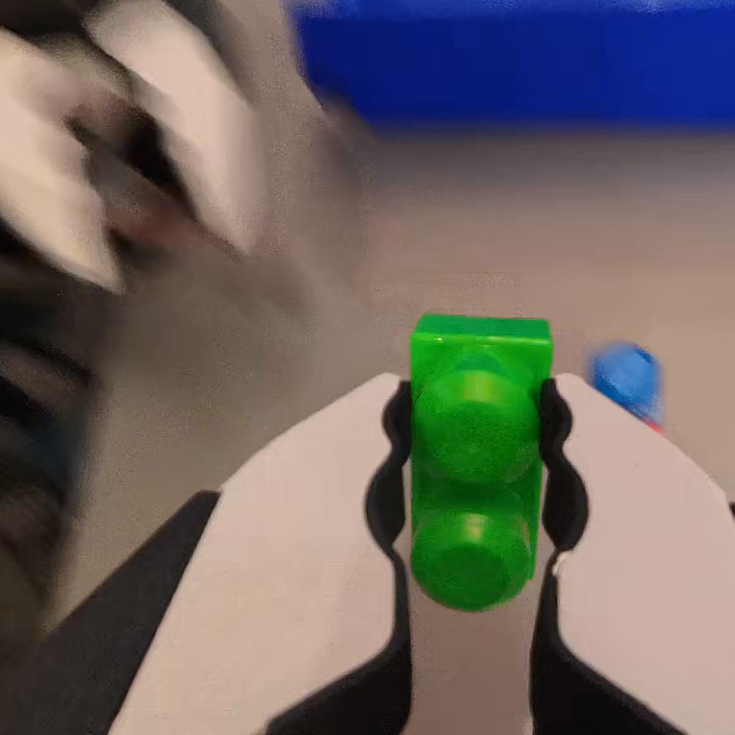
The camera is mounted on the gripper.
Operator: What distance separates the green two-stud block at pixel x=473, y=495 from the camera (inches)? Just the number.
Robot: 5.4
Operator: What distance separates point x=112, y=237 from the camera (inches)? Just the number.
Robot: 12.2
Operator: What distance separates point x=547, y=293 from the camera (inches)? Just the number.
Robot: 13.6
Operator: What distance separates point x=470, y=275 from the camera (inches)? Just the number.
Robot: 14.3
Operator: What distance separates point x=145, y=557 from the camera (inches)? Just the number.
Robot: 3.4
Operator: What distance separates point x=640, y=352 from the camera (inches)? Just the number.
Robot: 10.5
